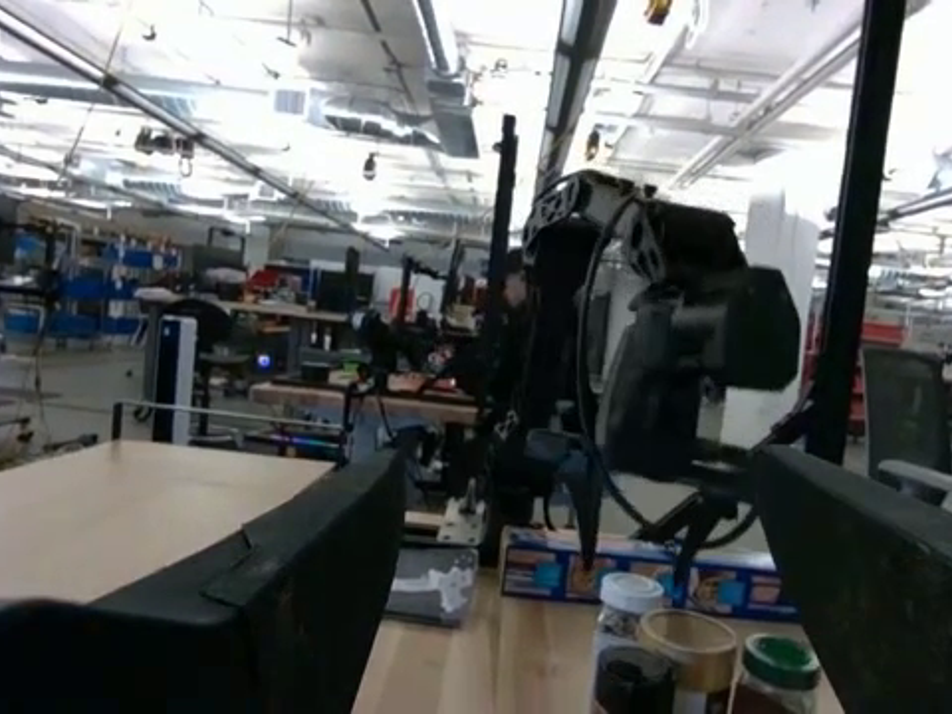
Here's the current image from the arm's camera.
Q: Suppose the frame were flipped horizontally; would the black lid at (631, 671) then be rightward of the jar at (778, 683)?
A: Yes.
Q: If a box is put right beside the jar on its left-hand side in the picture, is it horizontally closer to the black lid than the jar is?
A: Yes.
